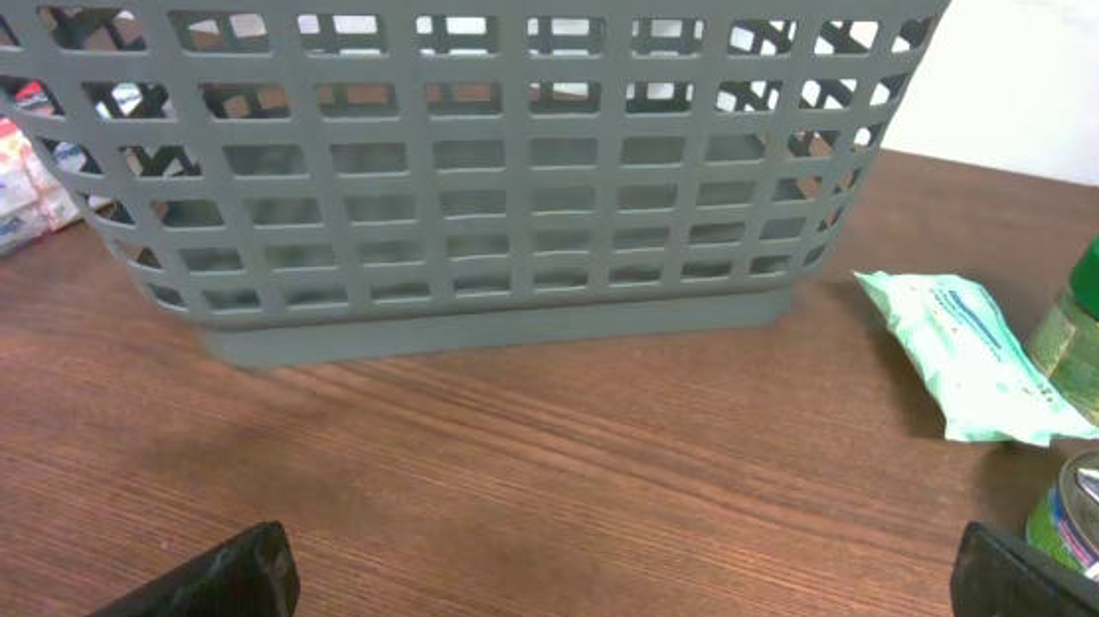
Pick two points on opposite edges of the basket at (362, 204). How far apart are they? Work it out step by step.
Physical span ≈ 33.1 cm
Edge pixels: (46, 166), (868, 166)
Span in the image = 868 − 46 = 822 px
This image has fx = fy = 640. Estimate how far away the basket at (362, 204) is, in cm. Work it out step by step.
Distance from the camera = focal length × physical span ÷ span in the image = 640 × 33.1 ÷ 822 = 25.8 cm
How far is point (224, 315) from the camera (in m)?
0.285
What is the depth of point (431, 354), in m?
0.336
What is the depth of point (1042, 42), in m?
0.497
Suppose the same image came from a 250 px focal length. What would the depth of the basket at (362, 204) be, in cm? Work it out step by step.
Distance from the camera = focal length × physical span ÷ span in the image = 250 × 33.1 ÷ 822 = 10.1 cm
